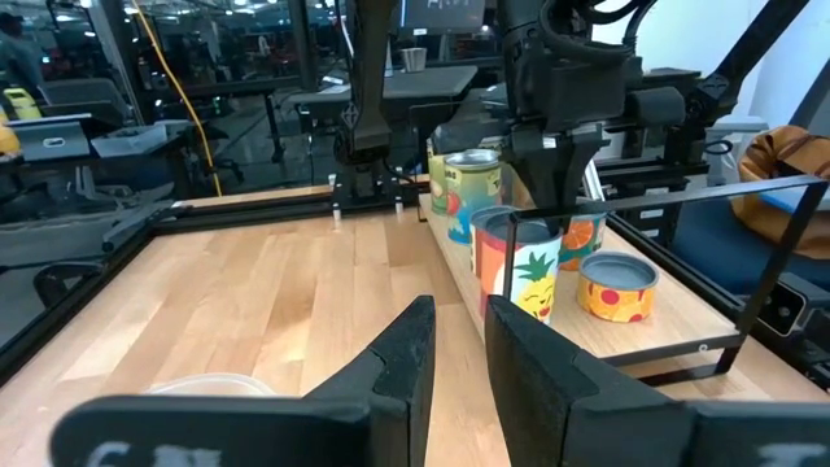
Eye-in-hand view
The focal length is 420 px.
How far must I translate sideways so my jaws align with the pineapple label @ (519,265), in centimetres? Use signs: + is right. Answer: 6.4
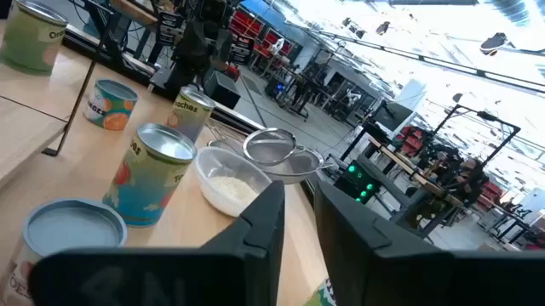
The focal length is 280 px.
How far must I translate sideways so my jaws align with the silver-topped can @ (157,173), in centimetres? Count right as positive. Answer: -12.2
